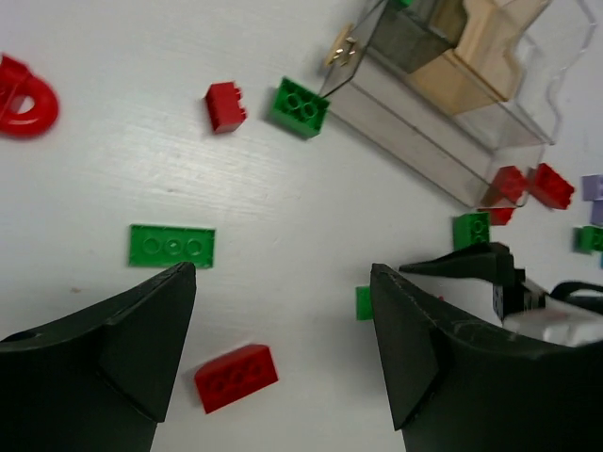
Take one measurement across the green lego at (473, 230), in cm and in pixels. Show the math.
Actual span ≈ 3.9 cm
Edge pixels: (453, 232), (489, 229)
Span in pixels = √((489 - 453)² + (232 - 229)²) = 36 px
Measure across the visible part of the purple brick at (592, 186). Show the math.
Actual span ≈ 3.2 cm
Edge pixels: (592, 175), (592, 200)
Span in pixels = 200 - 175 = 25 px
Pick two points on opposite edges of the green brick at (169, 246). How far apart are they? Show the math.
Actual span ≈ 6.3 cm
Edge pixels: (130, 245), (213, 248)
Span in pixels = √((213 - 130)² + (248 - 245)²) = 83 px
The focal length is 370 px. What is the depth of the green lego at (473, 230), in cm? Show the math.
Depth = focal length · actual span / span in pixels = 370 · 3.9 / 36 = 40.1 cm
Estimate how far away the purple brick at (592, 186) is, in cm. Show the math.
Depth = focal length · actual span / span in pixels = 370 · 3.2 / 25 = 47.4 cm
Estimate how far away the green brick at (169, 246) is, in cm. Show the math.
Depth = focal length · actual span / span in pixels = 370 · 6.3 / 83 = 28.1 cm
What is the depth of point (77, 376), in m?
0.071
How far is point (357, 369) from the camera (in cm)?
36.4
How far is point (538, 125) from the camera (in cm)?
36.6
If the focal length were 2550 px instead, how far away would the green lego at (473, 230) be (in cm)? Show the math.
Depth = focal length · actual span / span in pixels = 2550 · 3.9 / 36 = 276.2 cm
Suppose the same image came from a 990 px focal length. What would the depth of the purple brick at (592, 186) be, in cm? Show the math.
Depth = focal length · actual span / span in pixels = 990 · 3.2 / 25 = 126.7 cm
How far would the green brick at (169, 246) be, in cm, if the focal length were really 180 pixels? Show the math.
Depth = focal length · actual span / span in pixels = 180 · 6.3 / 83 = 13.7 cm
